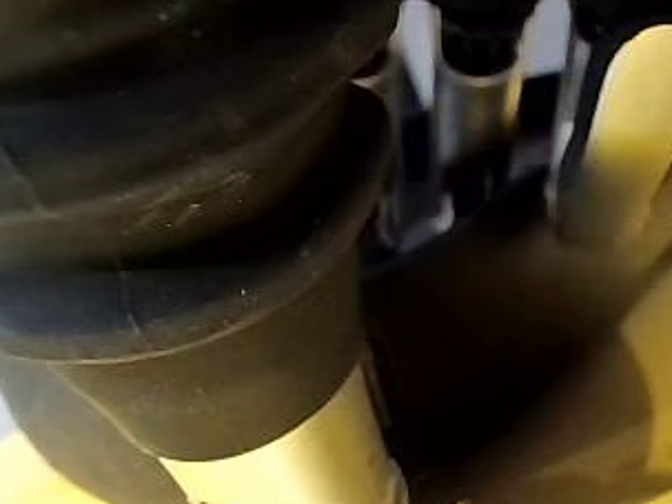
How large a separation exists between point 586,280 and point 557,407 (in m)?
0.029

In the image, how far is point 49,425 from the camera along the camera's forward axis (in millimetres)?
110

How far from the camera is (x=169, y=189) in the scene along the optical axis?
0.054 m

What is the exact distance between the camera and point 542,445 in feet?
0.426

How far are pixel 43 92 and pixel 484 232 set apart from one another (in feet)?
0.314

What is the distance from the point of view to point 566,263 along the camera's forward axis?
14.3cm

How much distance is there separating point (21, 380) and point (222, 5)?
0.076 meters

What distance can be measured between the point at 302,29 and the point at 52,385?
2.87 inches

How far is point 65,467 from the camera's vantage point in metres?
0.117

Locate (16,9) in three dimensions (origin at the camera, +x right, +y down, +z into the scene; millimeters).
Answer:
(-20, -15, 46)

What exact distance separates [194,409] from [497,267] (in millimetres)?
81

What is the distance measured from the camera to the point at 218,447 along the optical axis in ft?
0.232

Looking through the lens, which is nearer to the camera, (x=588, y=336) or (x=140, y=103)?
(x=140, y=103)

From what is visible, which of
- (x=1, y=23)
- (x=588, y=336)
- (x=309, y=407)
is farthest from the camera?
(x=588, y=336)

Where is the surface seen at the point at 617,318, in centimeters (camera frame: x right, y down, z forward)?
(6.9, 1.6, 15.8)

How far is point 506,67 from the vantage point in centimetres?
12.0

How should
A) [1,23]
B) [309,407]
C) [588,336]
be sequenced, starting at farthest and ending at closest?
[588,336] > [309,407] > [1,23]

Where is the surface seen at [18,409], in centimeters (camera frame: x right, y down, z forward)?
(-5.0, 2.5, 11.1)

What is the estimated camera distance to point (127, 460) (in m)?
0.109

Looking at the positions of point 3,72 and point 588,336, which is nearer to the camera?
point 3,72

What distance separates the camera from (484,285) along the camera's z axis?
132 mm

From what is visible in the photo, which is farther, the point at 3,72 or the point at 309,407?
the point at 309,407
